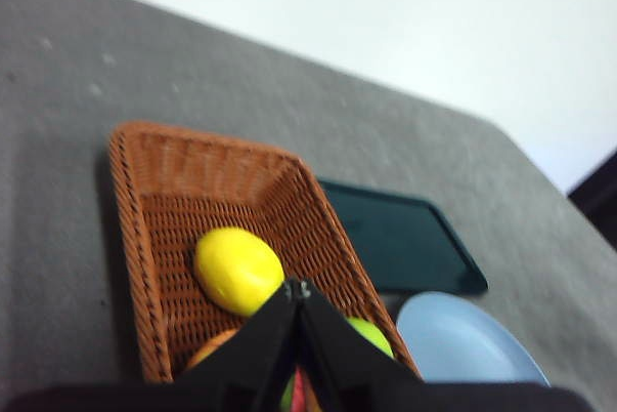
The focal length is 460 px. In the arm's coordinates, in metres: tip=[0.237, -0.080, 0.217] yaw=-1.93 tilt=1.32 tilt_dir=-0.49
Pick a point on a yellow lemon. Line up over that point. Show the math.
Yellow lemon: at (236, 270)
Where the gripper would land: below the picture
Offset right in the picture ~ 0.025 m
Offset up in the picture ~ 0.155 m
Picture right, in the arm's axes = (cos(yaw), sin(yaw)) = (cos(-1.93), sin(-1.93)) = (-0.352, -0.936)
Picture up, in the arm's axes = (-sin(yaw), cos(yaw)) = (0.936, -0.352)
Move = offset right * picture right + offset up * picture up = 0.025 * (-0.352, -0.936) + 0.155 * (0.936, -0.352) = (0.136, -0.078) m
New position = tip + move = (0.237, -0.080) + (0.136, -0.078) = (0.373, -0.158) m
Length of the move = sqrt(0.136**2 + (-0.078)**2) = 0.157 m
Lined up before the move (within 0.02 m)? 0.157 >= 0.02, so no
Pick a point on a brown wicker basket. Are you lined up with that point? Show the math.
Brown wicker basket: at (172, 183)
Where the gripper would land: below the picture
Offset right in the picture ~ -0.035 m
Offset up in the picture ~ 0.262 m
Picture right, in the arm's axes = (cos(yaw), sin(yaw)) = (cos(-1.93), sin(-1.93)) = (-0.352, -0.936)
Picture up, in the arm's axes = (-sin(yaw), cos(yaw)) = (0.936, -0.352)
Move = offset right * picture right + offset up * picture up = -0.035 * (-0.352, -0.936) + 0.262 * (0.936, -0.352) = (0.258, -0.059) m
New position = tip + move = (0.237, -0.080) + (0.258, -0.059) = (0.495, -0.139) m
Length of the move = sqrt(0.258**2 + (-0.059)**2) = 0.265 m
Lined up (within 0.02 m)? 0.265 >= 0.02, so no
